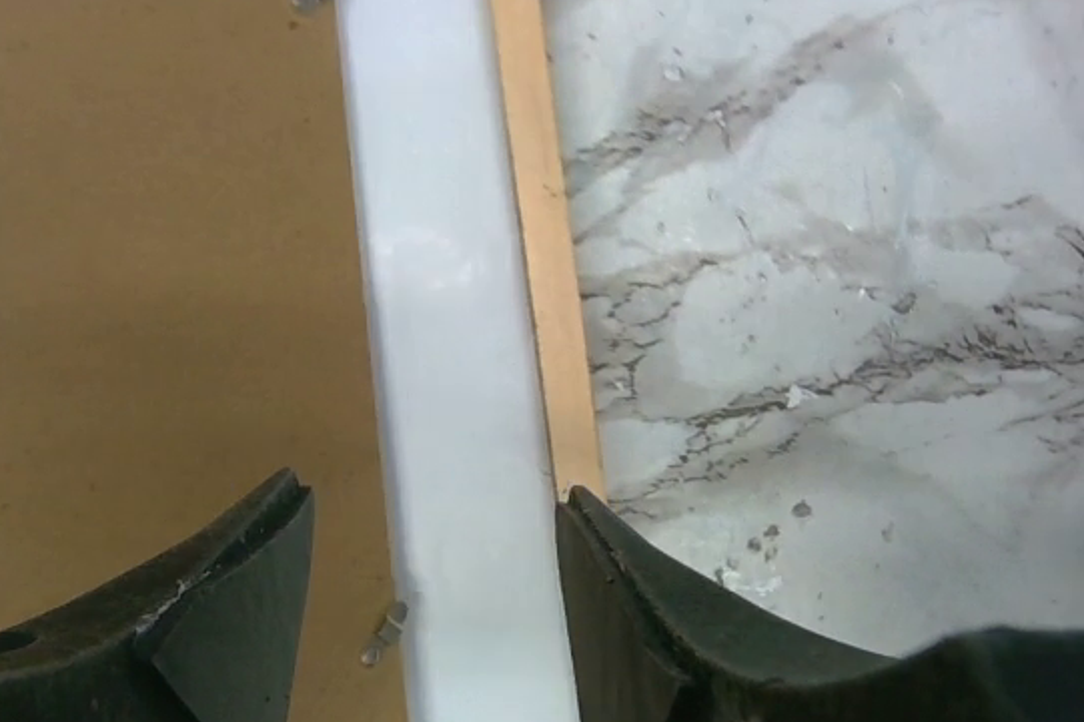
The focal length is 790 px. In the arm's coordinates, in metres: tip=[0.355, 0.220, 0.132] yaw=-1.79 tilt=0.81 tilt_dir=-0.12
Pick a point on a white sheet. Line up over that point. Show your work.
White sheet: pixel (439, 279)
Where the gripper would land: (480, 442)
Gap right in the picture ≈ -0.012 m
Gap up in the picture ≈ 0.053 m
Picture right, in the arm's axes = (cos(yaw), sin(yaw)) = (cos(-1.79), sin(-1.79)) = (-0.217, -0.976)
Picture up, in the arm's axes = (-sin(yaw), cos(yaw)) = (0.976, -0.217)
Move = gap right × picture right + gap up × picture up = -0.012 × (-0.217, -0.976) + 0.053 × (0.976, -0.217) = (0.054, 0.000) m
New position = tip + move = (0.355, 0.220) + (0.054, 0.000) = (0.409, 0.220) m
Distance to move = √(0.054² + 0.000²) = 0.054 m
Lined up already (within 0.02 m)? 0.054 ≥ 0.02, so no
